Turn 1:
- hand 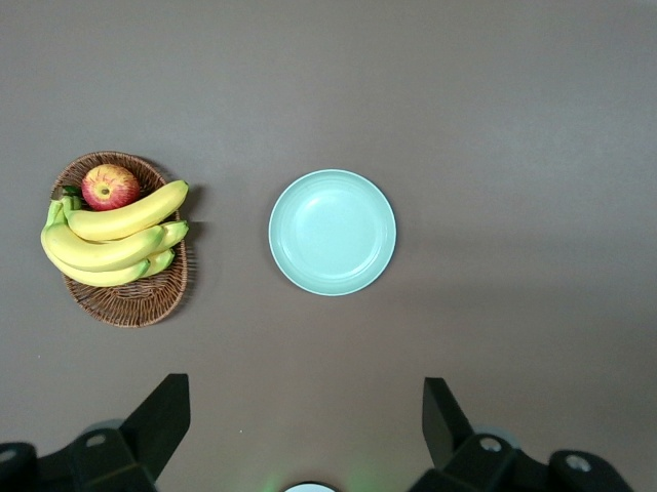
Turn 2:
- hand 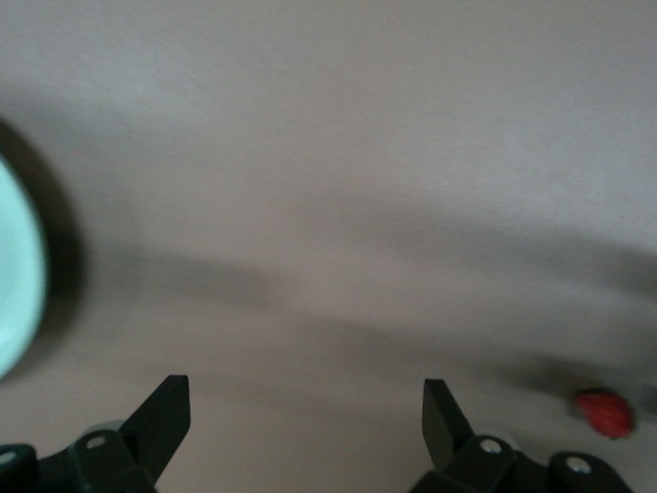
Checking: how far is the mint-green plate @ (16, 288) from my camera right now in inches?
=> roughly 9.4 in
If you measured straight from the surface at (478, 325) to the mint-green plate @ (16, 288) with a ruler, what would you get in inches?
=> roughly 11.7 in
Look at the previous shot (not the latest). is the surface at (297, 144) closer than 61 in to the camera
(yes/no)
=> yes
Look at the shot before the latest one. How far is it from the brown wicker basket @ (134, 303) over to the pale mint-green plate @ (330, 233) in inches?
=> roughly 13.6 in
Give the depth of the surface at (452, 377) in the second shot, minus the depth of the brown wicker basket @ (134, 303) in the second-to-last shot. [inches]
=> -14.7 in
